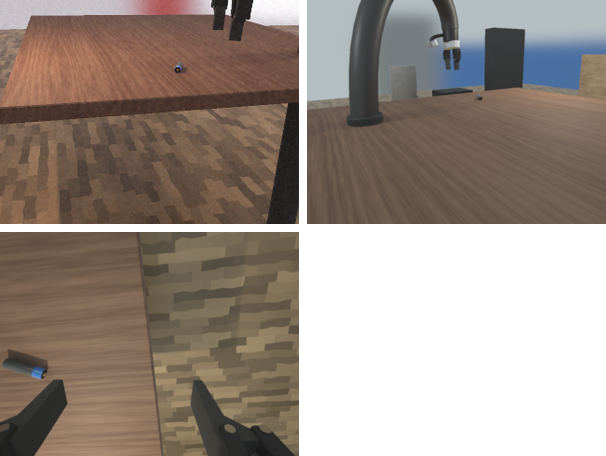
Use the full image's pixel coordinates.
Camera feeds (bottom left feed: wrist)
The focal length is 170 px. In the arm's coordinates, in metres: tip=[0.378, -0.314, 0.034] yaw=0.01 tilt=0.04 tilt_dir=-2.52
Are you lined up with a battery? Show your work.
Battery: at (24, 368)
Going straight down, the gripper lands at: (140, 336)
Gap right in the picture ≈ -0.150 m
Gap up in the picture ≈ -0.041 m
Picture right, in the arm's axes = (cos(yaw), sin(yaw)) = (cos(0.01), sin(0.01)) = (1.000, 0.010)
Picture up, in the arm's axes = (-sin(yaw), cos(yaw)) = (-0.010, 1.000)
Move = gap right * picture right + gap up * picture up = -0.150 * (1.000, 0.010) + (-0.041) * (-0.010, 1.000) = (-0.150, -0.043) m
Target = tip + move = (0.378, -0.314) + (-0.150, -0.043) = (0.228, -0.357) m
Length of the move = sqrt((-0.150)^2 + (-0.043)^2) = 0.156 m
Lined up (within 0.02 m)? 0.156 >= 0.02, so no
